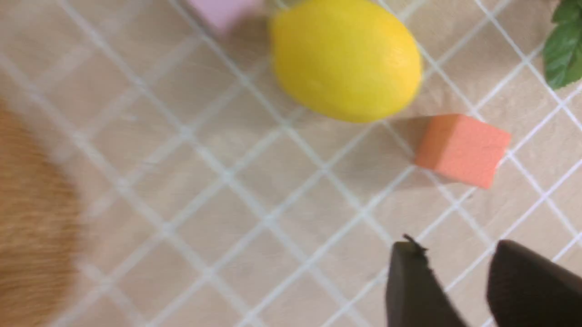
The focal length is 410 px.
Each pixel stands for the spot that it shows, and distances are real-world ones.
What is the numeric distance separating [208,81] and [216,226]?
0.289 ft

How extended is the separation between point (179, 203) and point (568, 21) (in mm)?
252

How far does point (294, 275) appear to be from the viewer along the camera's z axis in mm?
257

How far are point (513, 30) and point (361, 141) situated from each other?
12.2 centimetres

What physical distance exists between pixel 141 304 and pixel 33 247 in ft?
0.231

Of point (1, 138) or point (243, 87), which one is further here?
point (243, 87)

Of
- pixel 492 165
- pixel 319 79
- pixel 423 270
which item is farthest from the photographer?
pixel 492 165

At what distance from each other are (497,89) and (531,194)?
0.236 ft

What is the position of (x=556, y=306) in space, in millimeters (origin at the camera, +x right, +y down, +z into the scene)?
(56, 30, 88)

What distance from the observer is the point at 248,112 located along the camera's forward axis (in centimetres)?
25.1

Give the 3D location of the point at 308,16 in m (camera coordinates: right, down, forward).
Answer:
(0.007, -0.070, 0.188)

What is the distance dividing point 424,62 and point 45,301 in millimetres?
263

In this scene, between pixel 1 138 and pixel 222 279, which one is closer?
pixel 1 138

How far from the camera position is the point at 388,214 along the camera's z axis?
26.1cm

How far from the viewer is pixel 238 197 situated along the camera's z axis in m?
0.252

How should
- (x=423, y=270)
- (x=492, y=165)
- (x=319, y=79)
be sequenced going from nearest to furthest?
(x=423, y=270), (x=319, y=79), (x=492, y=165)

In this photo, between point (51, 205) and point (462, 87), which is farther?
point (462, 87)

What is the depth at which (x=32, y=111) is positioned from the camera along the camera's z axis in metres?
0.239

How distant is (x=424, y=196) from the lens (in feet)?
0.863

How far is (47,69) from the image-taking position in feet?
0.786

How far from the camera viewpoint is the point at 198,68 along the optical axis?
0.811 feet

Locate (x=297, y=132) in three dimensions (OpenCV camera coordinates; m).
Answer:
(0.002, -0.022, 0.254)

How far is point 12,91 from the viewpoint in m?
0.238
